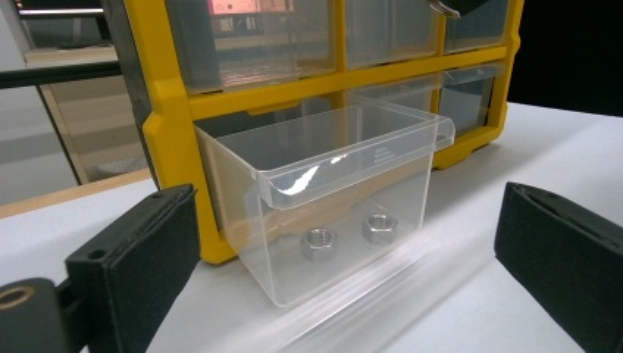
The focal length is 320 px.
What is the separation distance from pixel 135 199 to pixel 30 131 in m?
1.025

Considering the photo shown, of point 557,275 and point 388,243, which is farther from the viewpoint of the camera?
point 388,243

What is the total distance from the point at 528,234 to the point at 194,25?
0.602ft

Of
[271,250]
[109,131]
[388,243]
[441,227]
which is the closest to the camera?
[271,250]

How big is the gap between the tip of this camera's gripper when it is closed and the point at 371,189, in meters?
0.070

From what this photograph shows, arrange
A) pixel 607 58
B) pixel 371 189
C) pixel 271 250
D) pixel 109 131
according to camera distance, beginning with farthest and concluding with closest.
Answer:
pixel 109 131
pixel 607 58
pixel 371 189
pixel 271 250

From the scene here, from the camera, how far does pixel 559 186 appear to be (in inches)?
12.08

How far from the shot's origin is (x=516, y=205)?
76 mm

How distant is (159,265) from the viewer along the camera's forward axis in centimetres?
6.9

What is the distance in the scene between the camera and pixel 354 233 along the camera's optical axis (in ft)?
0.611

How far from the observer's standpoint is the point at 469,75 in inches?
12.78

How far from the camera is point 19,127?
3.323 ft

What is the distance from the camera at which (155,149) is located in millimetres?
175

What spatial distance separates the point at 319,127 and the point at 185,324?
0.528 ft

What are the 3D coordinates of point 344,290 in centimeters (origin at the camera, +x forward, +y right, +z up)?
(20.3, 2.2, -7.3)

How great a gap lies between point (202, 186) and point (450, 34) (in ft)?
0.888

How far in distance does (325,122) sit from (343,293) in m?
0.125

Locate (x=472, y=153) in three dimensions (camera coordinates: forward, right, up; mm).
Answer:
(389, 199, 27)

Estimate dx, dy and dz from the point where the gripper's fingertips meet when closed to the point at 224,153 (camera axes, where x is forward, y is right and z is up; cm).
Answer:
(4.5, -5.3, 1.8)

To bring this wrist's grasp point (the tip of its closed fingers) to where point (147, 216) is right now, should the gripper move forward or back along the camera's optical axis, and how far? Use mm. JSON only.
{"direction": "back", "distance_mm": 42}

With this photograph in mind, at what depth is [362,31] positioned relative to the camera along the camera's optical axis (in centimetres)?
24.6

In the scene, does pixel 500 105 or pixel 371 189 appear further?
pixel 500 105

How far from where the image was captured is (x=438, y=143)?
0.577 ft

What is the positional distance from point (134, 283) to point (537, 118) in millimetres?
603

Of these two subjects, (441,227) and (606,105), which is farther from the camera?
(606,105)

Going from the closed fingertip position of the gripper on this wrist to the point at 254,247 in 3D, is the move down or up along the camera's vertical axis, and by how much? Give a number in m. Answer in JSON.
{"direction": "down", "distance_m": 0.032}

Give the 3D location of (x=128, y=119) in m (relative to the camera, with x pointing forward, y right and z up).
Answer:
(1.158, -0.666, 0.205)
